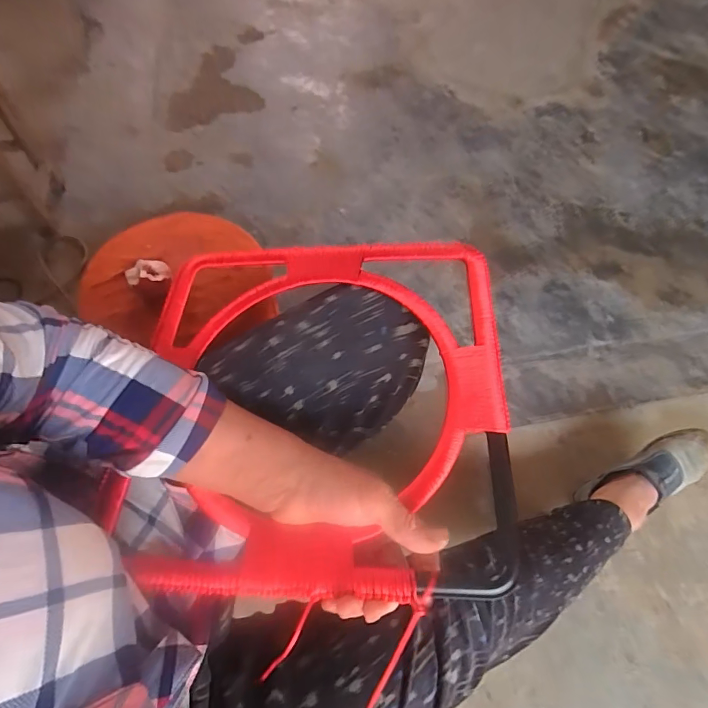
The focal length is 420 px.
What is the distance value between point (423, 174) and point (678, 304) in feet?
2.346

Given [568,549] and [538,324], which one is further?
[538,324]

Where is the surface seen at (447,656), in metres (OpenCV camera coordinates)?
(0.090, 0.289, 0.405)

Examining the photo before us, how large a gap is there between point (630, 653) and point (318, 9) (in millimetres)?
2142

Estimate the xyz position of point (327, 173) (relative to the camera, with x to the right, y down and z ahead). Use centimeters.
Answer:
(-7.9, -53.6, 125.9)

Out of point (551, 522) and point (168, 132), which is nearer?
point (551, 522)

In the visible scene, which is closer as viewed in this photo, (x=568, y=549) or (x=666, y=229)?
(x=568, y=549)

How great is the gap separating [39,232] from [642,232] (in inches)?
58.36

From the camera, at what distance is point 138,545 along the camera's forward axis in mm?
323

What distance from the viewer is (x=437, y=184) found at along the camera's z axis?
1.170m

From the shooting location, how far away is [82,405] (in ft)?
0.987

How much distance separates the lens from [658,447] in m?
0.694

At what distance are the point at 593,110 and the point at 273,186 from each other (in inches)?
40.81

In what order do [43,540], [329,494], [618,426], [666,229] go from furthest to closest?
[666,229] > [618,426] > [329,494] > [43,540]

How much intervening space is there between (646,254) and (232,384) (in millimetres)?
1137

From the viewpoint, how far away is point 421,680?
386 mm

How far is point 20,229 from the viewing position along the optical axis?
3.130 feet

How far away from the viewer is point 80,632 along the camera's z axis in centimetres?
22.8

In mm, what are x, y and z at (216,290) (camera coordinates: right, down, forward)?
(-218, -101, 673)

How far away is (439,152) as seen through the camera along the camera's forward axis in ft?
4.146

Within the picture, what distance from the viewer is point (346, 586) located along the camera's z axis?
300mm

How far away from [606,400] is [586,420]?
7.3 cm

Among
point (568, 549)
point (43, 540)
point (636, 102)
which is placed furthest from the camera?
point (636, 102)
